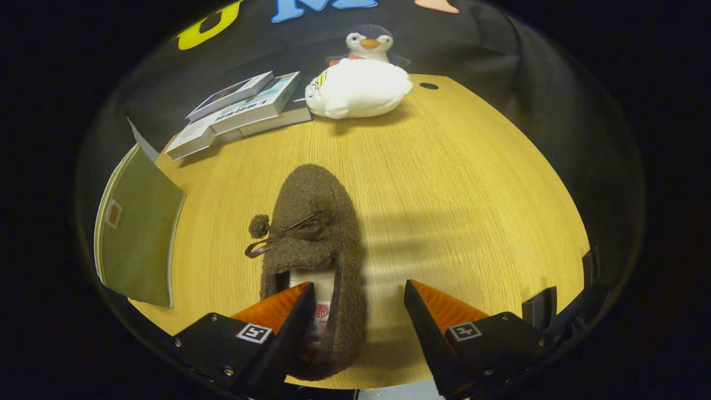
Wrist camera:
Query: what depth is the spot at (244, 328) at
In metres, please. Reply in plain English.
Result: Seen from the camera, the spot at (244, 328) lies at a depth of 0.062 m.
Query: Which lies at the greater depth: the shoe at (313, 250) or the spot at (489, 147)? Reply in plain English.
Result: Out of the shoe at (313, 250) and the spot at (489, 147), the one further from the camera is the spot at (489, 147).
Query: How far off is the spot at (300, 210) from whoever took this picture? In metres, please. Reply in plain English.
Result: Seen from the camera, the spot at (300, 210) lies at a depth of 0.161 m.
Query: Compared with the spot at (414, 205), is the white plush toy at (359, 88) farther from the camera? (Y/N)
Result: Y.
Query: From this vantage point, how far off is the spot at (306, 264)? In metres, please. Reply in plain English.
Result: The spot at (306, 264) sits 0.139 m from the camera.
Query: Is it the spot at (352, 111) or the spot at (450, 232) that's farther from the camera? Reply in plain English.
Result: Between the spot at (352, 111) and the spot at (450, 232), the more distant from the lens is the spot at (352, 111).
